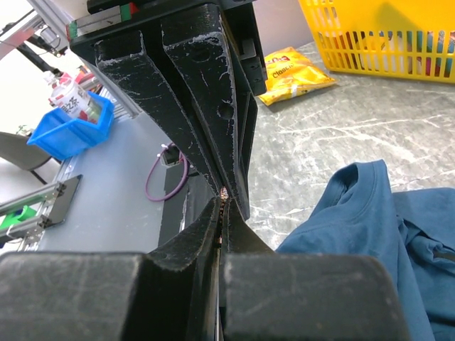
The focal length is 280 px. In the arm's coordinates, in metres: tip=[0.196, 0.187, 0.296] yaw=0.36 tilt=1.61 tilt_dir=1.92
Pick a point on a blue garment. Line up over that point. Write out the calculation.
Blue garment: at (405, 229)
Going straight down, the gripper lands at: (321, 326)
Gap right in the image ≈ 0.124 m
Gap up in the image ≈ 0.084 m
Image right, in the arm's axes = (cos(yaw), sin(yaw)) = (cos(0.36), sin(0.36)) = (0.936, 0.352)
Image up, in the arm's axes = (-sin(yaw), cos(yaw)) = (-0.352, 0.936)
Move = gap right · image right + gap up · image up = 0.124 · (0.936, 0.352) + 0.084 · (-0.352, 0.936) = (0.086, 0.122) m
Target = tip + move = (0.196, 0.187) + (0.086, 0.122) = (0.282, 0.309) m
Distance to move = √(0.086² + 0.122²) = 0.149 m
Lined up before the move (within 0.02 m)? 0.149 ≥ 0.02, so no
